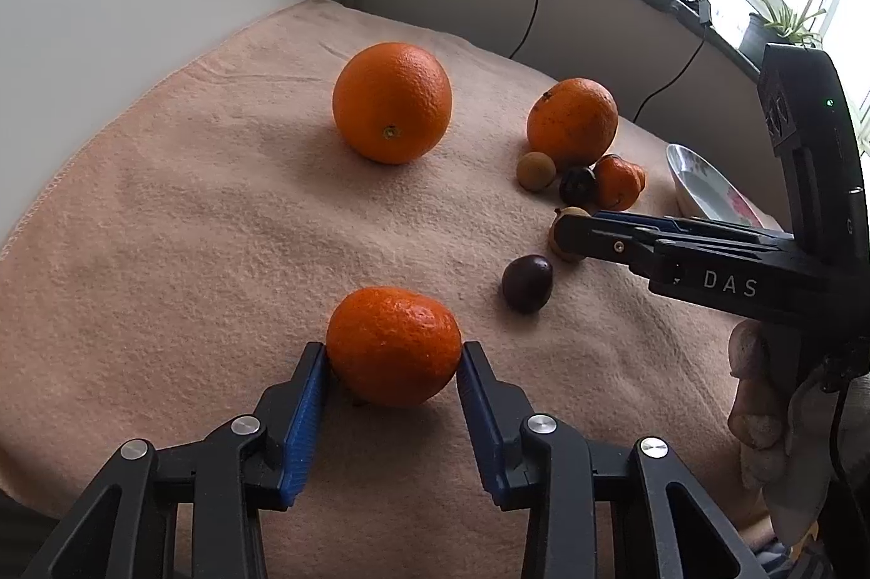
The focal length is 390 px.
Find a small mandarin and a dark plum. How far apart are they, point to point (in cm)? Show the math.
Small mandarin: pixel (394, 346), depth: about 9.8 cm
Dark plum: pixel (526, 283), depth: about 15.2 cm
Difference in the image plane: about 5.6 cm
Depth difference = 15.2 - 9.8 = 5.4 cm
Straight-line distance = sqrt(difference in the image plane^2 + depth difference^2) = sqrt(5.6^2 + 5.4^2) = 7.8 cm
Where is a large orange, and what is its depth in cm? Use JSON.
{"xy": [392, 102], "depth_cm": 16.6}
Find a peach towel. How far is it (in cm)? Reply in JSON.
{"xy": [150, 244], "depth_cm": 13.0}
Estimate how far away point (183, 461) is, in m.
0.063
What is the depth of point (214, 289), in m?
0.128
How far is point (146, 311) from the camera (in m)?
0.114
